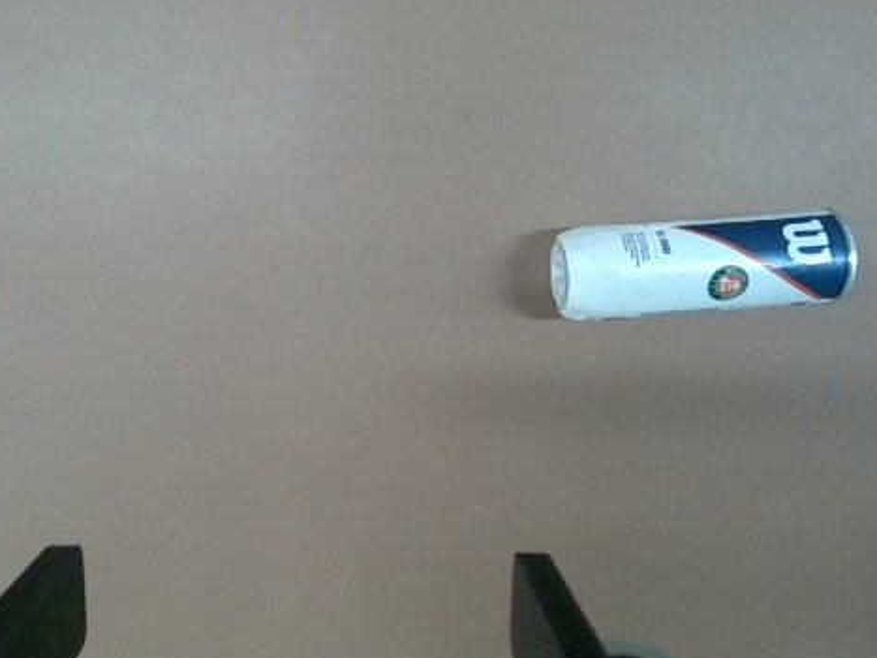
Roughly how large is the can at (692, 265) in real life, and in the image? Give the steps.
Real size ≈ 22.1 cm
Opposite edges: (553, 275), (854, 254)
Apparent size = √((854 − 553)² + (275 − 254)²) = 302 px
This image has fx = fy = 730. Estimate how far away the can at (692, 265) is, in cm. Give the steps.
Depth = focal length × real size ÷ apparent size = 730 × 22.1 ÷ 302 = 53.4 cm
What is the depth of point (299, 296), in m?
0.63
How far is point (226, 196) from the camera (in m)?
0.62
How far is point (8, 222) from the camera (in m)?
0.63
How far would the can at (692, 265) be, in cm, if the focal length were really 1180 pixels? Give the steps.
Depth = focal length × real size ÷ apparent size = 1180 × 22.1 ÷ 302 = 86.4 cm
